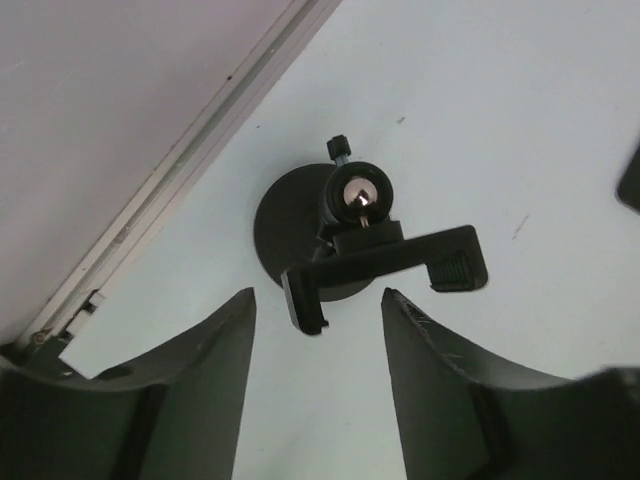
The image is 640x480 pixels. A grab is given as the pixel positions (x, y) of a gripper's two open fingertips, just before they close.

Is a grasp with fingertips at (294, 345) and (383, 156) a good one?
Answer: Yes

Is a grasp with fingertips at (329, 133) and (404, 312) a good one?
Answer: Yes

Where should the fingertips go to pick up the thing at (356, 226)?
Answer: [[343, 144], [380, 299]]

